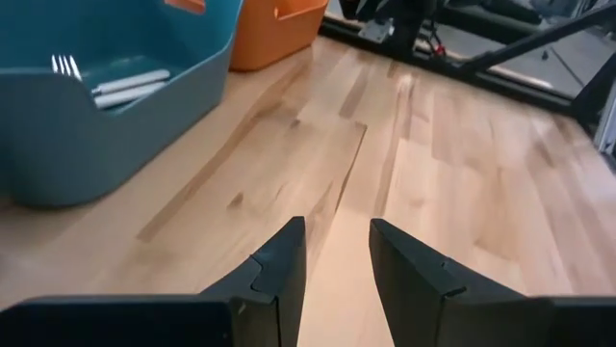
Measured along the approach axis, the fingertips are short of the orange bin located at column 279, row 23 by 37.6 cm.
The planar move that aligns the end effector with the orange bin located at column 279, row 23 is 5.4 cm to the left and 10.7 cm up.
